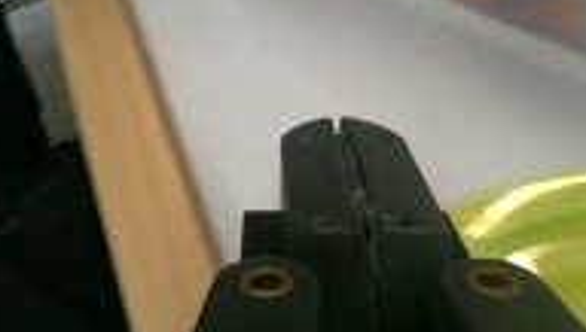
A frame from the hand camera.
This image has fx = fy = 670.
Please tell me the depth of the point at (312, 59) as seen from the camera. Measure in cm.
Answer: The depth is 21 cm.
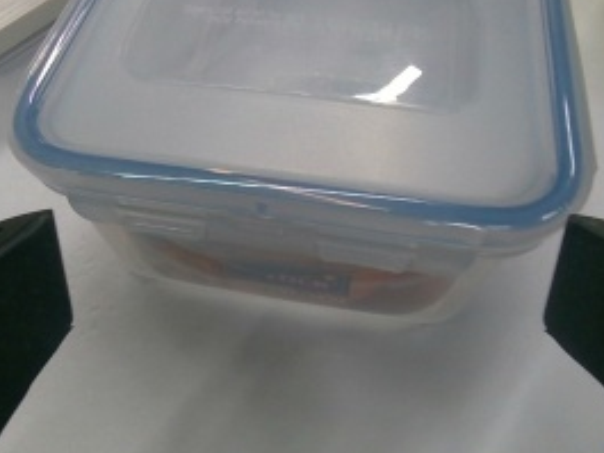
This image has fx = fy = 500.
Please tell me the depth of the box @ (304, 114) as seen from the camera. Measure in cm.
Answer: The depth is 11 cm.
